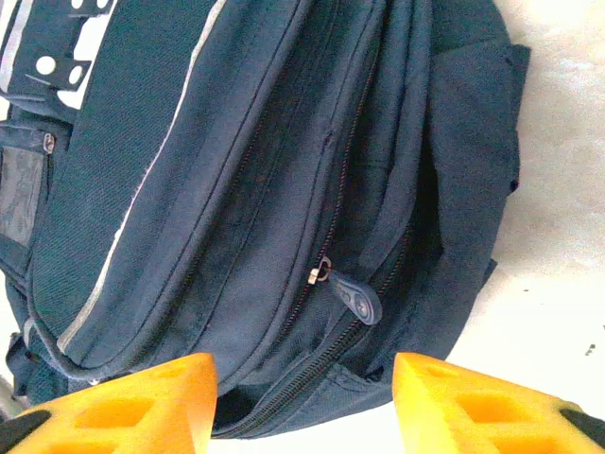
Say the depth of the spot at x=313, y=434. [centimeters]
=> 21.9 centimeters
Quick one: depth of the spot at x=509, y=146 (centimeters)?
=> 15.2 centimeters
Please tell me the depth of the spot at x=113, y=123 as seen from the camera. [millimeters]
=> 211 millimeters
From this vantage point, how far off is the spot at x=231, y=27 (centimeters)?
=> 15.9 centimeters
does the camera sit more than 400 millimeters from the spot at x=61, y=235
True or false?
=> false
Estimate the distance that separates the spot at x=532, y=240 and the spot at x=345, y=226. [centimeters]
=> 9.3 centimeters
